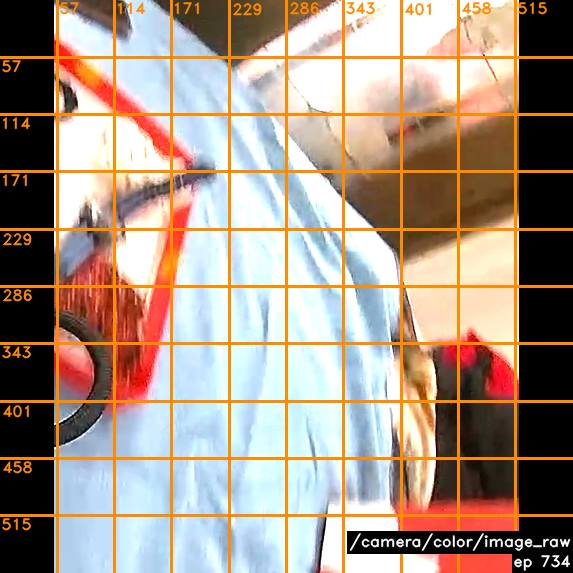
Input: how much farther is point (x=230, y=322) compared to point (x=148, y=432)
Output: 13.5 centimeters
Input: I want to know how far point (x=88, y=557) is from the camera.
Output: 27.0 centimeters
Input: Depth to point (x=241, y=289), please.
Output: 52.4 centimeters
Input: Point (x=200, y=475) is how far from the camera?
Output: 37.7 centimeters
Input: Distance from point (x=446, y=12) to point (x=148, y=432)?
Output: 96.4 centimeters
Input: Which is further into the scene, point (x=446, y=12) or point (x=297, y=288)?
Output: point (x=446, y=12)
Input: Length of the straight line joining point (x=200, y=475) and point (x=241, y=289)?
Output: 19.9 centimeters
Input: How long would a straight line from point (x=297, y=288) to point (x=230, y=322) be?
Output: 16.0 centimeters
